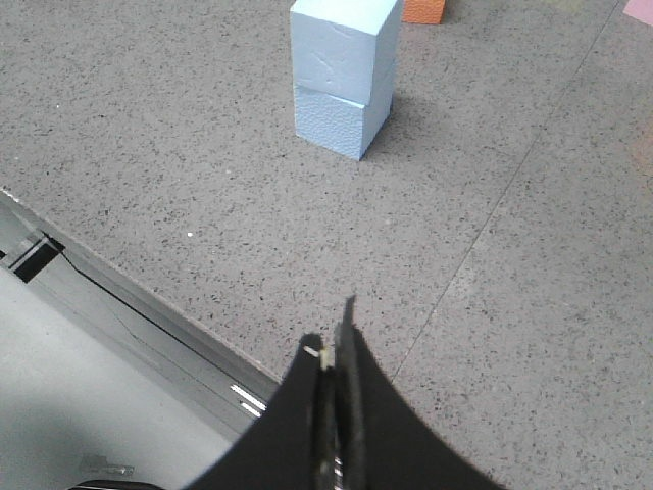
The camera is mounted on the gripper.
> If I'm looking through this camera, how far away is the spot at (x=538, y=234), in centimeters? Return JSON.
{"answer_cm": 37.6}
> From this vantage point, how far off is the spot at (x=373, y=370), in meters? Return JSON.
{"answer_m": 0.094}
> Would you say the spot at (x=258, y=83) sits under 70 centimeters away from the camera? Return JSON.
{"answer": true}
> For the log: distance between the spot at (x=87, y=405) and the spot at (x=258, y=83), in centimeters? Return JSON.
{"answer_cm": 98.0}
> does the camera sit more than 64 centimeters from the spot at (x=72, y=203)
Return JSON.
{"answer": false}
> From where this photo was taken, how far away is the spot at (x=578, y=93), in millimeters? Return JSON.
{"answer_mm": 456}
